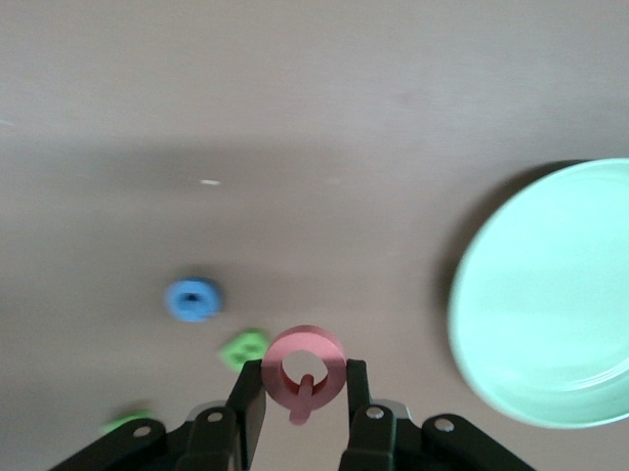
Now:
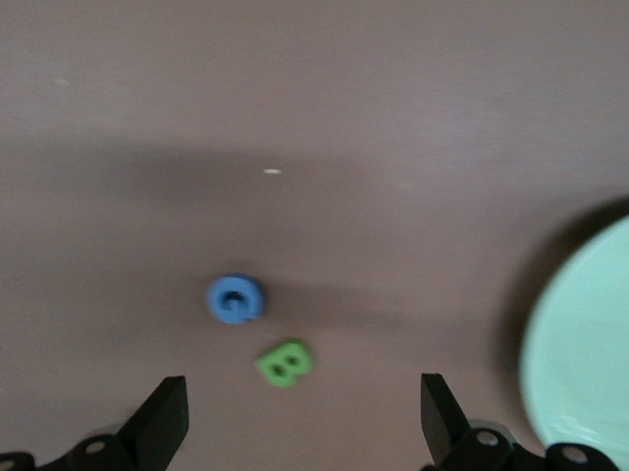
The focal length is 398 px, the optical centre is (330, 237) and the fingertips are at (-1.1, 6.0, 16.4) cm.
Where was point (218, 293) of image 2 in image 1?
[177, 296]
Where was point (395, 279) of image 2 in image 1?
[335, 263]
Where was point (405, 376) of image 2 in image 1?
[354, 345]
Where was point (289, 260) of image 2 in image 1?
[238, 259]
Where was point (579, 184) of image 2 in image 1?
[487, 162]
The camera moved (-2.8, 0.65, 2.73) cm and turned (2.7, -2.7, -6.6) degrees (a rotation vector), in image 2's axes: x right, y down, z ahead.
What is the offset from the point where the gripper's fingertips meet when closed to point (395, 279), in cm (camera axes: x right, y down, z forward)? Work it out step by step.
In image 1: (335, 263)
Lens distortion: small
Without the rotation = (335, 263) rotated by (-2.7, 2.7, 6.6) degrees = (350, 283)
Disparity in x = 350 − 395 = -45 px
Pixels from centre = 350 − 330 = 20 px
Depth = (focal length × move right − pixels from centre × move ahead) ÷ disparity = (398 × (-2.8) − 20 × 2.73) ÷ (-45) = (-1114.4 − 54.6) ÷ (-45) = -1169 ÷ (-45) = 26.0 cm
Right of the camera = (x − centre x) × depth ÷ focal length = (395 − 330) × 26.0 ÷ 398 = 4.2 cm
Down from the camera = (y − centre y) × depth ÷ focal length = (279 − 237) × 26.0 ÷ 398 = 2.7 cm
From the fingertips = (right, down, depth) − fingertips = (4.2, 2.7, 26.0) − (-1.1, 6.0, 16.4) = (5.3, -3.3, 9.6) cm
If I closed now, would that point be between the fingertips? no
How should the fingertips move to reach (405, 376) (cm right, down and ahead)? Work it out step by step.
In image 1: (354, 345)
Lens distortion: small
Without the rotation = (354, 345) rotated by (-2.7, 2.7, 6.6) degrees = (359, 369)
Disparity in x = 359 − 405 = -46 px
Pixels from centre = 359 − 330 = 29 px
Depth = (focal length × move right − pixels from centre × move ahead) ÷ disparity = (398 × (-2.8) − 29 × 2.73) ÷ (-46) = (-1114.4 − 79.17) ÷ (-46) = -1193.57 ÷ (-46) = 25.9 cm
Right of the camera = (x − centre x) × depth ÷ focal length = (405 − 330) × 25.9 ÷ 398 = 4.9 cm
Down from the camera = (y − centre y) × depth ÷ focal length = (376 − 237) × 25.9 ÷ 398 = 9.0 cm
From the fingertips = (right, down, depth) − fingertips = (4.9, 9.0, 25.9) − (-1.1, 6.0, 16.4) = (6.0, 3.0, 9.5) cm
If I closed now, would that point be between the fingertips? no
